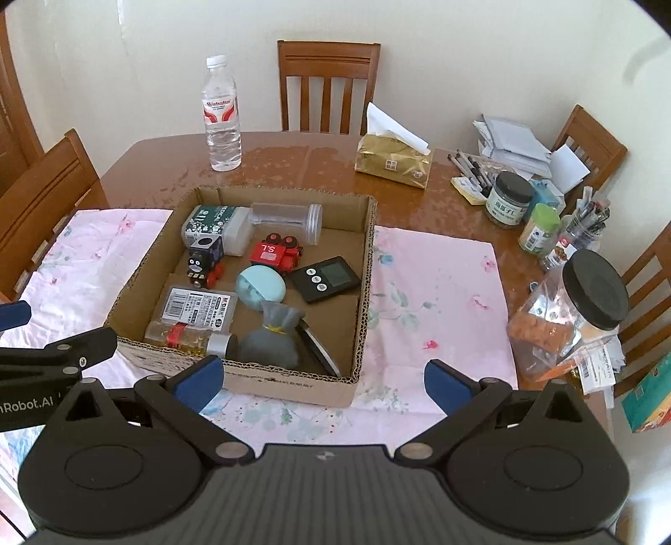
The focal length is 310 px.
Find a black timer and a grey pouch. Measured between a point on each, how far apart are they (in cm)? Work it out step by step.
Black timer: pixel (327, 278), depth ≈ 35.4 cm
Grey pouch: pixel (271, 342), depth ≈ 27.9 cm
Difference across the image ≈ 8.0 cm
Depth difference = 35.4 - 27.9 = 7.5 cm
Distance = sqrt(difference across the image^2 + depth difference^2) = sqrt(8.0^2 + 7.5^2) = 11.0 cm
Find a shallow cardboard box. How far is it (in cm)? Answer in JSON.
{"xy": [365, 268], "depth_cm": 31.4}
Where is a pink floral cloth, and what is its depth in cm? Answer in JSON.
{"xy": [436, 302], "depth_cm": 37.0}
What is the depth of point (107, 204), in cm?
48.7
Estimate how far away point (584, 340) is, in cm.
22.7
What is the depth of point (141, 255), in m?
0.401
